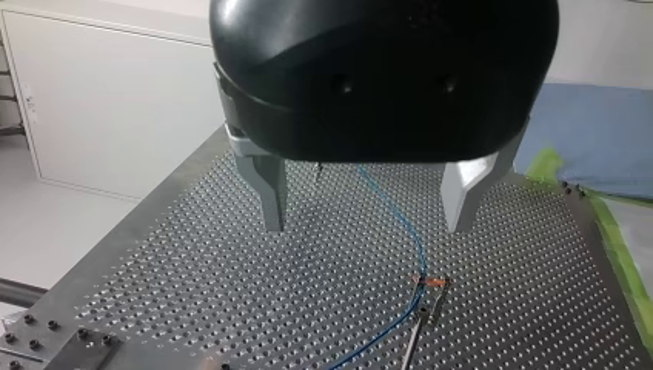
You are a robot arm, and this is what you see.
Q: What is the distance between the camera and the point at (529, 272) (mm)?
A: 754 mm
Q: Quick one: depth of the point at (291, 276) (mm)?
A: 674 mm
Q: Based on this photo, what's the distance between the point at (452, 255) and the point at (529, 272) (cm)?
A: 12.3 cm
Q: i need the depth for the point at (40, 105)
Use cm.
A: 177.4 cm
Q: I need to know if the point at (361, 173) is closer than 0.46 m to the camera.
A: No
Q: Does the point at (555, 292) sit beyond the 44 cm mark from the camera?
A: Yes
